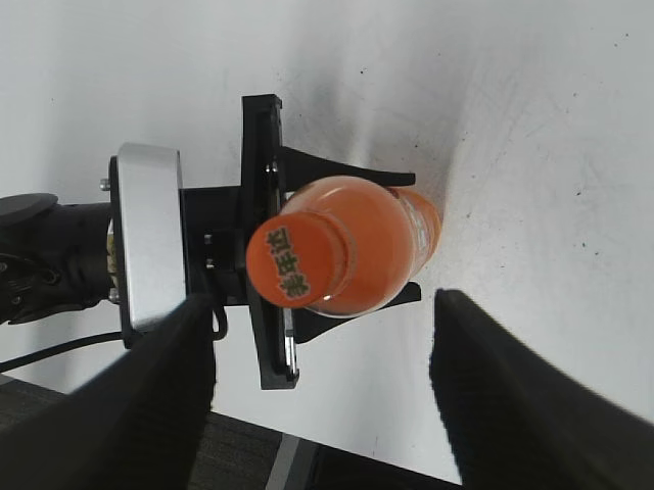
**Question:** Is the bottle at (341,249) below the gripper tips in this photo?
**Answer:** No.

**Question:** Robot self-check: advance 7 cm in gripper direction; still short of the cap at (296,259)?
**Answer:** No.

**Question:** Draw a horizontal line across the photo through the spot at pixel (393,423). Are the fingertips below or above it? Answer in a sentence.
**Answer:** The fingertips appear above the spot at pixel (393,423) in the photo.

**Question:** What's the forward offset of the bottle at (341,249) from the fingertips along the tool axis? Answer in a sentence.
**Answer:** The approach depth from the fingertips to the bottle at (341,249) is about 3.7 cm.

